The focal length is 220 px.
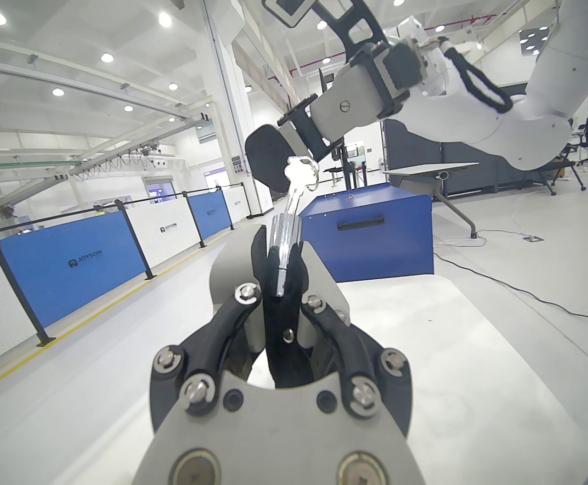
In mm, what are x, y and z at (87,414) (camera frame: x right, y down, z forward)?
(-1061, 918, 1095)

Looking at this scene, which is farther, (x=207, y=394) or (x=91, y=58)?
(x=91, y=58)

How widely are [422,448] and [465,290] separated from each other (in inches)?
64.85

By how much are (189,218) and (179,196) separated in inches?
27.94

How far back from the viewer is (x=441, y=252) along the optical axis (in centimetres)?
205.5

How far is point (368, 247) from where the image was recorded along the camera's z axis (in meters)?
0.70

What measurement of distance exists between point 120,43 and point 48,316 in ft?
14.49

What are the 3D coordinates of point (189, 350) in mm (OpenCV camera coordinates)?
(-31, 35, 73)

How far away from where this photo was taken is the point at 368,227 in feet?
2.25

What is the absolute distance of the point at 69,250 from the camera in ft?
8.71

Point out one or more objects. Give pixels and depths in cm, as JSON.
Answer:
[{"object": "key", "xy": [298, 177], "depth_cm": 14.3}]

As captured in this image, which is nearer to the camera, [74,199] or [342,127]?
[342,127]

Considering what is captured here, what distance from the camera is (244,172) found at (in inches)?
215.10

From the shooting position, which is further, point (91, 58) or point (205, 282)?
point (91, 58)

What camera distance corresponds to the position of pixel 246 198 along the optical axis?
613.4 cm

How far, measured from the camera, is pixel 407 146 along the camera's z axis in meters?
3.52

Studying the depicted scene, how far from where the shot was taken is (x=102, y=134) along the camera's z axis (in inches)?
202.55

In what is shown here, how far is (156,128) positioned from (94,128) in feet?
4.40
